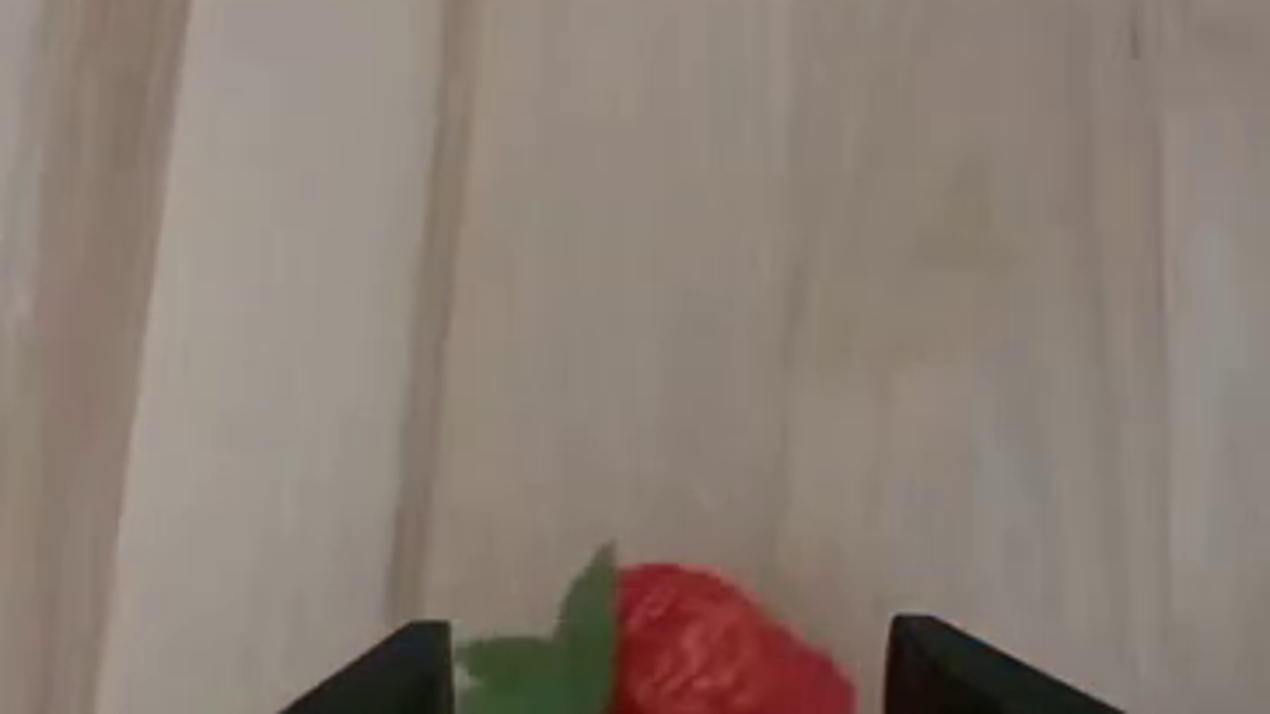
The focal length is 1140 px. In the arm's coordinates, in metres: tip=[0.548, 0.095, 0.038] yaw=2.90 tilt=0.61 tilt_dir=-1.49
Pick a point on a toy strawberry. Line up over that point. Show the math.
Toy strawberry: pixel (701, 705)
Spot straight below the gripper: (676, 668)
Gap right in the image ~ 0.003 m
Gap up in the image ~ -0.003 m
Image right, in the arm's axes = (cos(yaw), sin(yaw)) = (cos(2.90), sin(2.90)) = (-0.971, 0.239)
Image up, in the arm's axes = (-sin(yaw), cos(yaw)) = (-0.239, -0.971)
Move = gap right * image right + gap up * image up = 0.003 * (-0.971, 0.239) + (-0.003) * (-0.239, -0.971) = (-0.002, 0.004) m
Goal = tip + move = (0.548, 0.095) + (-0.002, 0.004) = (0.546, 0.099) m
Length of the move = sqrt((-0.002)**2 + 0.004**2) = 0.004 m
Lined up already (within 0.02 m)? 0.004 < 0.02, so yes
